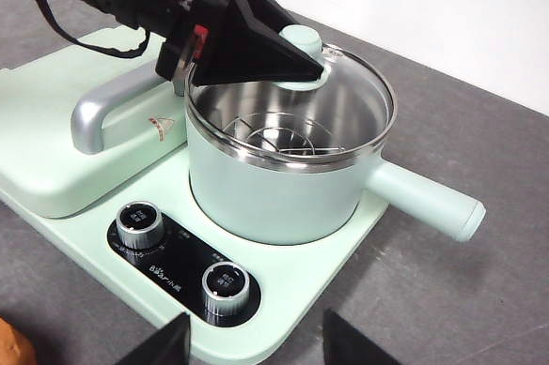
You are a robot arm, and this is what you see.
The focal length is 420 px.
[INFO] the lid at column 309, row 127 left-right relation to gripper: right
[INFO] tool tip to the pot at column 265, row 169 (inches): 6.6
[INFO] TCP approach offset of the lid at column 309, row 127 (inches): 10.7
